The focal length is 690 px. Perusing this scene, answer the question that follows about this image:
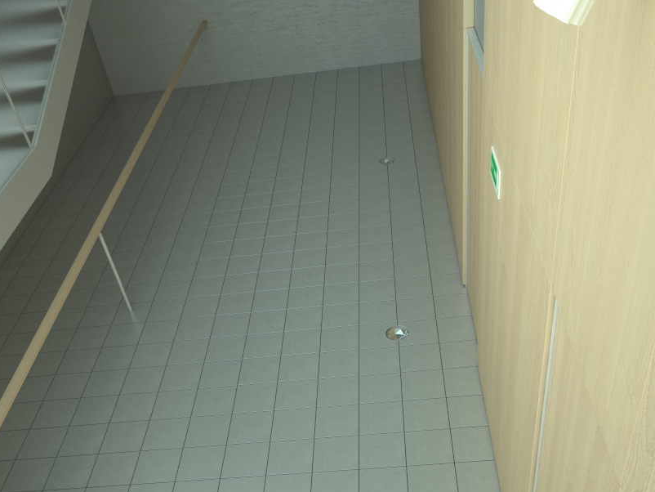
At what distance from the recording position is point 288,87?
1097 centimetres

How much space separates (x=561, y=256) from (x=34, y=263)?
6.45 m

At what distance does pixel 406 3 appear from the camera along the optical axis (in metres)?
10.9

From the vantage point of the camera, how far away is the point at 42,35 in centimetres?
603

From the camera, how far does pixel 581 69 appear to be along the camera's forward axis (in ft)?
6.90

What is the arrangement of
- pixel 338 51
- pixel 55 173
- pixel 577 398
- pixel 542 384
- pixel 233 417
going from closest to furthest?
1. pixel 577 398
2. pixel 542 384
3. pixel 233 417
4. pixel 55 173
5. pixel 338 51

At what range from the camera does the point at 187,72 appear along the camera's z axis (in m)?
11.5

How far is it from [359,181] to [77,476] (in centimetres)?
460

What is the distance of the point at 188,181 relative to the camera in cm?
876

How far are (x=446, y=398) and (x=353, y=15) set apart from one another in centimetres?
737

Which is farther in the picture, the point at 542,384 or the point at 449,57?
the point at 449,57

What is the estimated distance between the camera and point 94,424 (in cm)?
525

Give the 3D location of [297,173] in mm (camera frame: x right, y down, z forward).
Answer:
(-339, -790, 8527)

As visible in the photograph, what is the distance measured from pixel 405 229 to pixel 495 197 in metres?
3.23

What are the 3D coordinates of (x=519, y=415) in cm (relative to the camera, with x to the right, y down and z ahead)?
(95, 82, 332)

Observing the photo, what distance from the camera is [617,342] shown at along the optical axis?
1.76 metres

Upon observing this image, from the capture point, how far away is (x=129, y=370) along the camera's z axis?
577cm

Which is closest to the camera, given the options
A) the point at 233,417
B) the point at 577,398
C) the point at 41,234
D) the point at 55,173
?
the point at 577,398

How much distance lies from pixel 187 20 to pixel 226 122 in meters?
1.87

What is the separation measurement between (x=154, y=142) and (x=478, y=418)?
662 centimetres

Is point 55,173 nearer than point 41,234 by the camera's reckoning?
No

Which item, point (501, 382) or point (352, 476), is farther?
point (352, 476)

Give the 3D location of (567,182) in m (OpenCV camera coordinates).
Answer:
(0.75, -0.19, 2.28)
